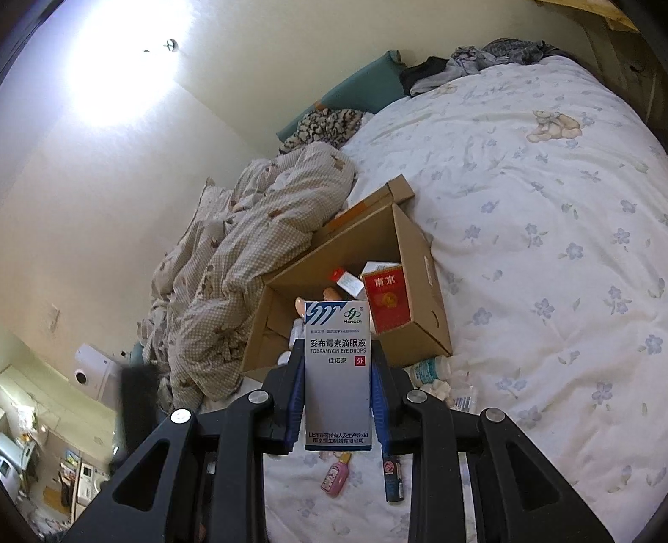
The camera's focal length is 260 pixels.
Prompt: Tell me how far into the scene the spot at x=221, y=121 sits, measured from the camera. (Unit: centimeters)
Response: I'd estimate 156.6 centimeters.

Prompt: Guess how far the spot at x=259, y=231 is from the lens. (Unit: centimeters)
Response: Maybe 51.3 centimeters.

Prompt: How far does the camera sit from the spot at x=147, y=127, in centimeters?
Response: Estimated at 123.5 centimeters.

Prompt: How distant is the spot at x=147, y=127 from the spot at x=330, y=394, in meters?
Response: Roughly 2.008 meters.

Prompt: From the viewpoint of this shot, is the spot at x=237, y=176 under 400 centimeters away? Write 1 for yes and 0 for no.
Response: 1

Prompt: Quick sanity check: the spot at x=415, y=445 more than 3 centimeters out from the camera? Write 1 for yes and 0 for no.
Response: 1

